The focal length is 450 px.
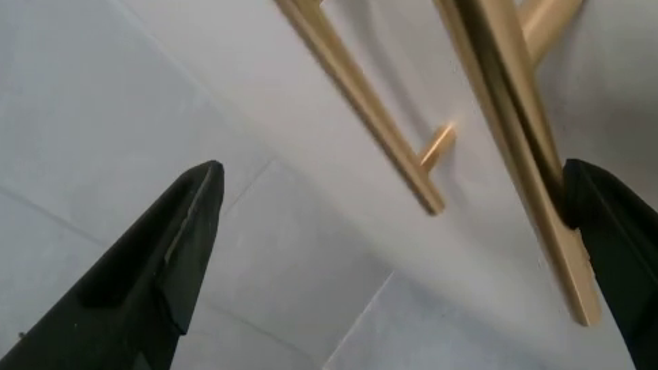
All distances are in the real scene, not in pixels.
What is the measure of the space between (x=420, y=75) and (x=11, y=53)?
0.426 m

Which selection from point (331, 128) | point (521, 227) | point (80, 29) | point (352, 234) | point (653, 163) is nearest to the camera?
point (653, 163)

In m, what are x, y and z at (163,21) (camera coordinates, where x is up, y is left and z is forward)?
(0.154, 0.154, 0.429)

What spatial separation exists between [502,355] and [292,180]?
443 millimetres

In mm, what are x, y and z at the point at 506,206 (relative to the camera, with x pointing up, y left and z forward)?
(-12, -103, 250)

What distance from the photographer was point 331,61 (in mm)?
158

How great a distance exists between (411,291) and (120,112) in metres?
0.598

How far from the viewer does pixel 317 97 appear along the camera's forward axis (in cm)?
32.0

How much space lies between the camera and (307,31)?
0.150 meters

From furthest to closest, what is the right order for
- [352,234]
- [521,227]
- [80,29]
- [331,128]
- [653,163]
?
[352,234] → [80,29] → [331,128] → [521,227] → [653,163]

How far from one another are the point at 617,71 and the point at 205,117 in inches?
19.86

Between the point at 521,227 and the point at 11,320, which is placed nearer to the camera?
the point at 521,227

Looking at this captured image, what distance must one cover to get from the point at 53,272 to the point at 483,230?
0.481 meters

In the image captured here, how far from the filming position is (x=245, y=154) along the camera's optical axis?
0.612 meters

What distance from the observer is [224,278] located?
666 millimetres

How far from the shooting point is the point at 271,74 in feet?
1.152

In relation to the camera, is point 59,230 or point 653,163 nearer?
point 653,163

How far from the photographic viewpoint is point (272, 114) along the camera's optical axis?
453mm

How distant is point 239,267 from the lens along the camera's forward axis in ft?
2.209

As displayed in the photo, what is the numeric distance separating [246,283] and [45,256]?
268 mm

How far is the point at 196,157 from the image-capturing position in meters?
0.576

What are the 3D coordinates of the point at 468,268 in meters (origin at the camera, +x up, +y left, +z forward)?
(-0.082, -0.137, 0.426)

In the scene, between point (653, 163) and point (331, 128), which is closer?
point (653, 163)
